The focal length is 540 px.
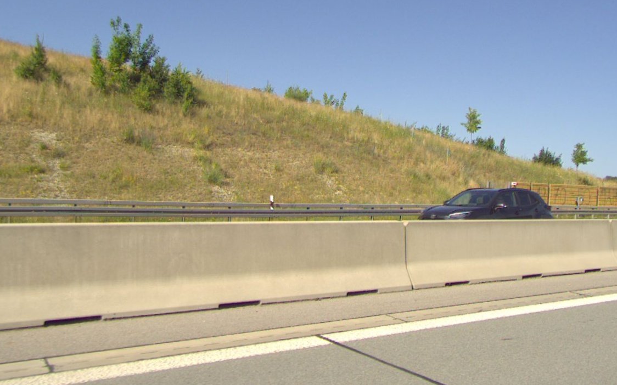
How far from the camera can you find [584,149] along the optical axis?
50892mm

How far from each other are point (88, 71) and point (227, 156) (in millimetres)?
10433

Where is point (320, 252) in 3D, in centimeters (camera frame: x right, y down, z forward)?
(16, 80, 760)

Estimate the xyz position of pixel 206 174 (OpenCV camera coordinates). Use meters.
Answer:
(-5.39, -0.89, 27.94)

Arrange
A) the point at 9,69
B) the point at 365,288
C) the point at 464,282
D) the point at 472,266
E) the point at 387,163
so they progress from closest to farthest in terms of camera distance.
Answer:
the point at 365,288, the point at 464,282, the point at 472,266, the point at 9,69, the point at 387,163

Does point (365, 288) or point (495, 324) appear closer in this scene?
point (495, 324)

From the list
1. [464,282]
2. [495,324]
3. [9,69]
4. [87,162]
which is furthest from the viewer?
[9,69]

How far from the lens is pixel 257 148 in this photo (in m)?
33.1

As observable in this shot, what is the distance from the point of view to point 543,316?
268 inches

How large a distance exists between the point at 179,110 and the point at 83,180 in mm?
11181

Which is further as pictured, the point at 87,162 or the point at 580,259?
the point at 87,162

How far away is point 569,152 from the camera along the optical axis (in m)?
51.8

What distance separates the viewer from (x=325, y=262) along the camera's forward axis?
25.2 feet

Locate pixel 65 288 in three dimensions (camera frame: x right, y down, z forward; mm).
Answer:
(-2592, 988, 5569)

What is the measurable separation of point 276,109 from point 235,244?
33.5 meters

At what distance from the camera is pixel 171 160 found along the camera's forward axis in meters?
28.1

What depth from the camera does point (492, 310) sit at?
703cm

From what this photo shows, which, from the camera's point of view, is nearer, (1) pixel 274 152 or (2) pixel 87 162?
(2) pixel 87 162

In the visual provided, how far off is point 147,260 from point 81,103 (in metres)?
27.1

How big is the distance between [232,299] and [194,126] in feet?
84.7

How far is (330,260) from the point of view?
771 centimetres

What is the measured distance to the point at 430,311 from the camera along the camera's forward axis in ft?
22.2

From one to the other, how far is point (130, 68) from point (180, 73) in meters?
3.27
